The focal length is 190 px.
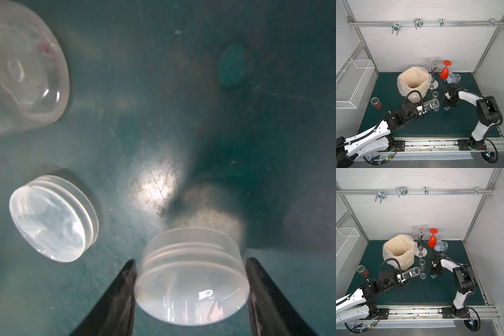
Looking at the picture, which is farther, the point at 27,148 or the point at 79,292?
the point at 79,292

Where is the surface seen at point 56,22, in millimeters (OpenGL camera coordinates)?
(-51, 64, -93)

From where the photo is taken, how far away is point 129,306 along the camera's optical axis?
7.7cm

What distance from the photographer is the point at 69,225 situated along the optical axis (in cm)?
12.7

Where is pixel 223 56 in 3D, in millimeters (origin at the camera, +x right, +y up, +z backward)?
(23, 42, -74)

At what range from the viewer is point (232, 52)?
7.2 centimetres

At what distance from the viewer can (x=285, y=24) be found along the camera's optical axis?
0.208ft

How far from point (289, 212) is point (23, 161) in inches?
6.44

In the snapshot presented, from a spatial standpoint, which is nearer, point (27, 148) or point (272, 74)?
point (272, 74)

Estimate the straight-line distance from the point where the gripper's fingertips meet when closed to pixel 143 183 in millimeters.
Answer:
49

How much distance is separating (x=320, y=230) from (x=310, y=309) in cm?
5.2

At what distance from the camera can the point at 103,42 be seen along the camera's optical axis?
89mm

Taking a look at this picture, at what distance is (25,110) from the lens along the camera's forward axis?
0.370 feet

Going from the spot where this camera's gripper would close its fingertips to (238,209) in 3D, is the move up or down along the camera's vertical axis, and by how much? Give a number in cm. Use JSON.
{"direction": "up", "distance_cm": 2.8}

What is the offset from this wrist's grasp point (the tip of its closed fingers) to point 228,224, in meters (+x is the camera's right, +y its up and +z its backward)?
(0.021, 0.020, -0.004)

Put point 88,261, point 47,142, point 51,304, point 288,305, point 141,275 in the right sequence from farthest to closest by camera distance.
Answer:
point 51,304
point 88,261
point 47,142
point 141,275
point 288,305

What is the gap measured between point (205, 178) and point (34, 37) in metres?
0.102

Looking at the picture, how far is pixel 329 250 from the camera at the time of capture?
86 mm

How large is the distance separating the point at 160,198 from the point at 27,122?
0.293 ft

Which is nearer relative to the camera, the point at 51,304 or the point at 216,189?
the point at 216,189

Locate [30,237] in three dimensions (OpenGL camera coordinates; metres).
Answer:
(-0.092, -0.044, -0.141)

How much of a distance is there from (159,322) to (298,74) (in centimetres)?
17.7

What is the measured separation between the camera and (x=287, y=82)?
0.226 ft

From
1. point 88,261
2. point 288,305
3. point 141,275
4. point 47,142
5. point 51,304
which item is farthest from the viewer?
point 51,304

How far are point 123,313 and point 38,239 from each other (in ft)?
0.317

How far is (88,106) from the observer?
0.104 meters

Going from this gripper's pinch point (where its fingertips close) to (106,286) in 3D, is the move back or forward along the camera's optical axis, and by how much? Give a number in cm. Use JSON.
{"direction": "forward", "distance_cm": 6.1}
